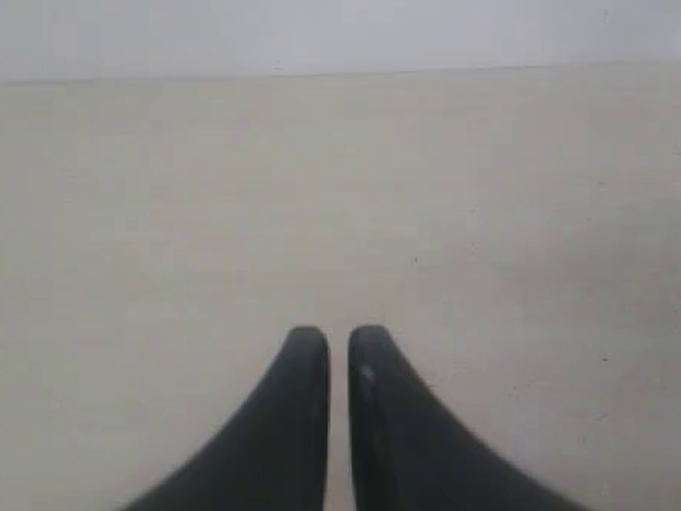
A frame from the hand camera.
[request] Tell me if pixel [170, 106] is nearer to the camera than 100cm. (Y/N)
[reply] Y
[request] Tell me if pixel [446, 17] is nearer to the camera than 100cm. (Y/N)
[reply] Y
[request] Tell me if pixel [334, 23] is nearer to the camera than 100cm. (Y/N)
[reply] Y
[request] Tell me if pixel [331, 11] is nearer to the camera than 33cm. (Y/N)
[reply] N
[request] Tell me if pixel [46, 140] is nearer to the camera than 20cm. (Y/N)
[reply] N
